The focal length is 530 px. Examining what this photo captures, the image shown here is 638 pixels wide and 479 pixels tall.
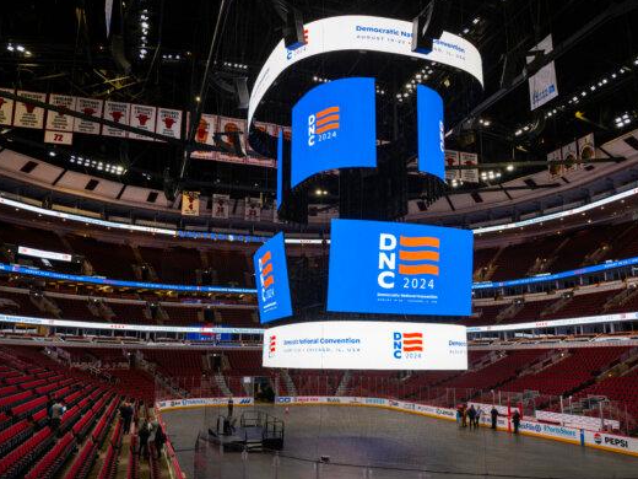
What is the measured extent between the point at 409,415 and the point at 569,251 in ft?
60.5

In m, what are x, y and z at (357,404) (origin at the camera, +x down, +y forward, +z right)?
(10.85, 34.83, 2.55)

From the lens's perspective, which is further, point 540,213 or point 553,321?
point 540,213

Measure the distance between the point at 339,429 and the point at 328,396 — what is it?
1250 centimetres

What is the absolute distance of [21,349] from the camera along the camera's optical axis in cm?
3259

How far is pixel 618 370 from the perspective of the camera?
2576 cm

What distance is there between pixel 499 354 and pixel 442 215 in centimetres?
1343

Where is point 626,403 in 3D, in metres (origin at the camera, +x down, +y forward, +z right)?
(6.74, 21.49, 12.65)

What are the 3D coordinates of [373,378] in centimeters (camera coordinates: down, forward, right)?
(929, 3533, 365)

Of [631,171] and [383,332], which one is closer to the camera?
[383,332]

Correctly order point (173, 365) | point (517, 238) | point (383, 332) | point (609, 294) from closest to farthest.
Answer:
point (383, 332), point (609, 294), point (173, 365), point (517, 238)

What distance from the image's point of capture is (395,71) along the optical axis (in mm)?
14535

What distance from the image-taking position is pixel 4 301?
3512cm

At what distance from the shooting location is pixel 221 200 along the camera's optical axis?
31.5 meters

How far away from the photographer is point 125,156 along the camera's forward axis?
28.7 meters

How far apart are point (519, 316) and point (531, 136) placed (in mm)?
19009

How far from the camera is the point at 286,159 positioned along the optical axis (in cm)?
1540

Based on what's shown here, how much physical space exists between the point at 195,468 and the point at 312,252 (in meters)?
39.9

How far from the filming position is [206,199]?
1737 inches

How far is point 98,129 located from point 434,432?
1769 centimetres

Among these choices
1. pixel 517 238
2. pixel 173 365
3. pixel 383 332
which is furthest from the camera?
pixel 517 238

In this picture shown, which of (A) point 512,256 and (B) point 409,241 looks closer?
(B) point 409,241

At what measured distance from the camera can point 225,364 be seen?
134 ft
